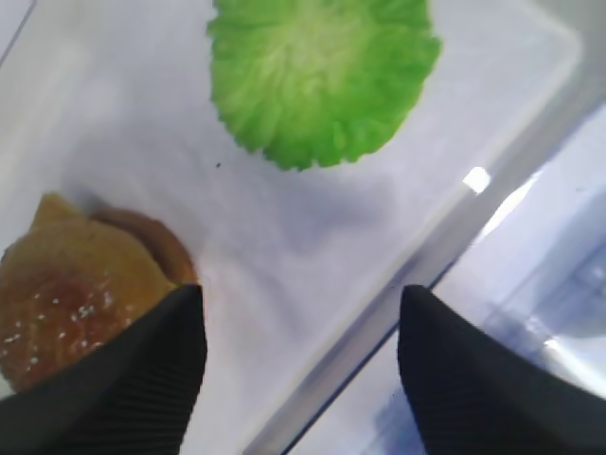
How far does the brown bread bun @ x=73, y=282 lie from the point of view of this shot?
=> It's 7.9 in away.
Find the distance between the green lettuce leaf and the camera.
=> The depth is 9.4 in.
